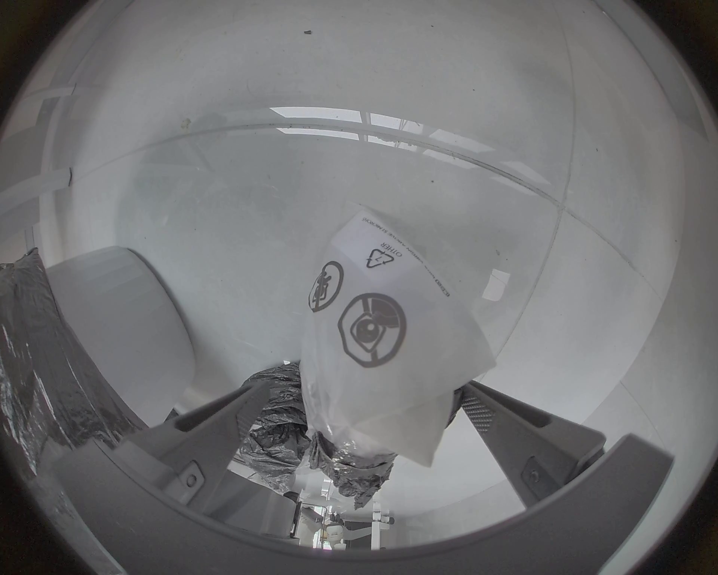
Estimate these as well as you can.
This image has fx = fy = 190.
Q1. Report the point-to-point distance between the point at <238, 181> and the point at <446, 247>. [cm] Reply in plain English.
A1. Straight-line distance, the point at <238, 181> to the point at <446, 247>: 13.8 cm.

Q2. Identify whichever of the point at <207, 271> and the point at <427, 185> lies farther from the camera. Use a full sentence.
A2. Of the point at <207, 271> and the point at <427, 185>, the one farther from the camera is the point at <207, 271>.

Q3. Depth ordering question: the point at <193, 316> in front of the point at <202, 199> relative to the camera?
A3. no

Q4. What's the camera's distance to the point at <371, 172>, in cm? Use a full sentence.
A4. Seen from the camera, the point at <371, 172> lies at a depth of 9.8 cm.

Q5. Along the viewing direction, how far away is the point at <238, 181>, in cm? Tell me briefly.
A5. The depth at the point at <238, 181> is 10.2 cm.

